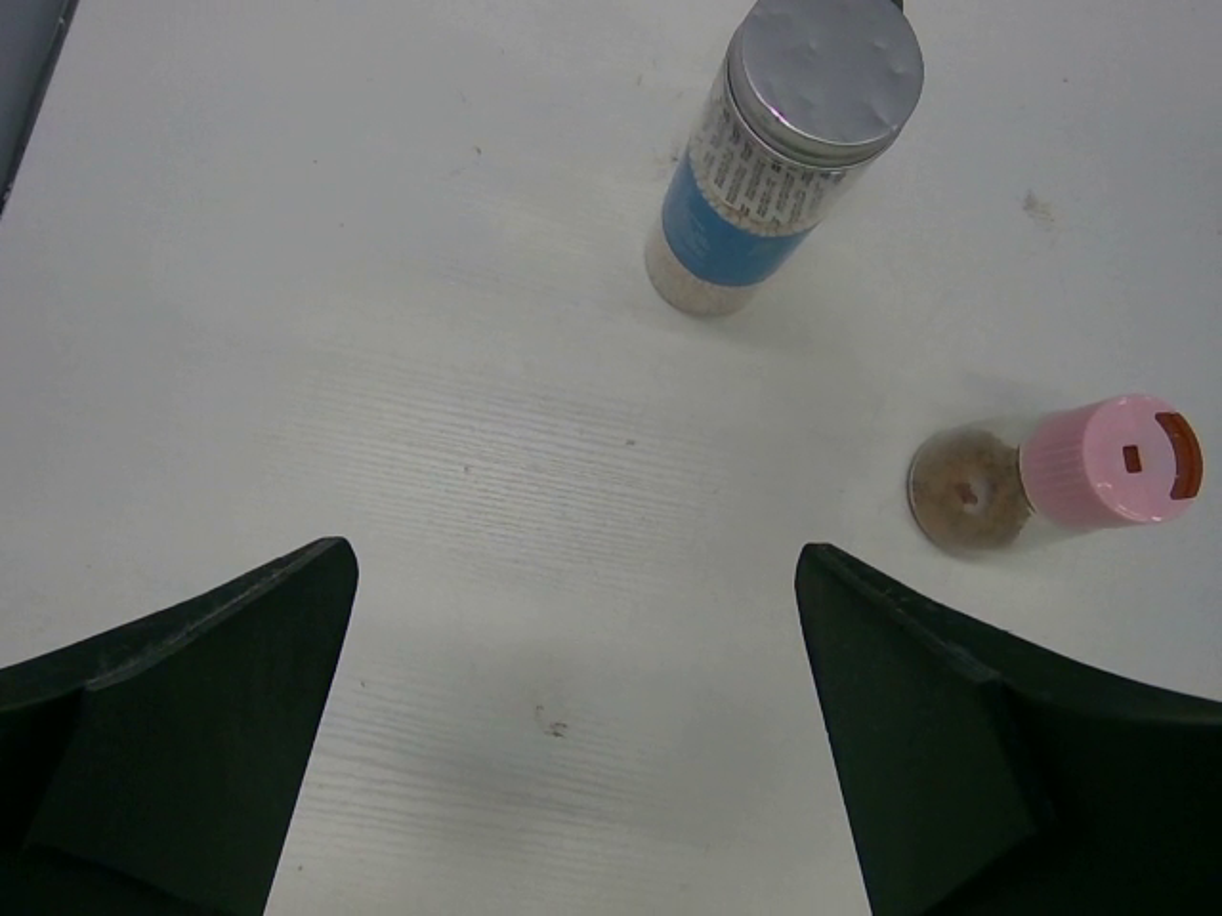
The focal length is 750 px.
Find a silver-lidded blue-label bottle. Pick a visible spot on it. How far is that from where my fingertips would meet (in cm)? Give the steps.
Where the fingertips would meet: at (575, 555), depth: about 14.9 cm
Silver-lidded blue-label bottle: at (781, 155), depth: about 22.2 cm
Ahead = object depth - fingertip depth = 22.2 - 14.9 = 7.3 cm
Right of the fingertips: about 5.9 cm
Down from the fingertips: about -11.1 cm
Straight-line distance = sqrt(ahead^2 + right^2 + down^2) = sqrt(7.3^2 + 5.9^2 + (-11.1)^2) = 14.5 cm
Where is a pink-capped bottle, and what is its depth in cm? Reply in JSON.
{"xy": [1070, 478], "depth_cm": 25.8}
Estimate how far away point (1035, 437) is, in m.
0.278
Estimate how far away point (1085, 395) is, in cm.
37.3
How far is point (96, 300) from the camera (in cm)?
32.5
